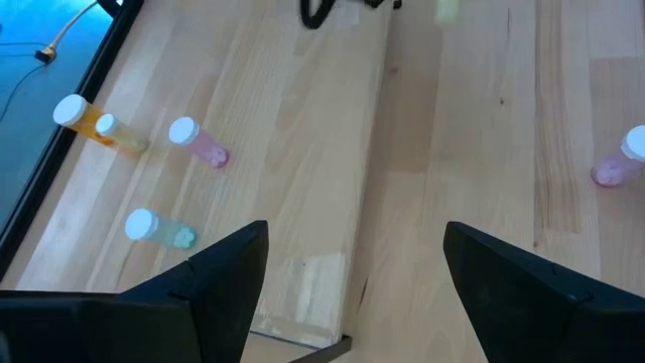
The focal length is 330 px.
Do you know how far the fingertips are from the pink bottle at (188, 136)?

It measures 23.3 cm.

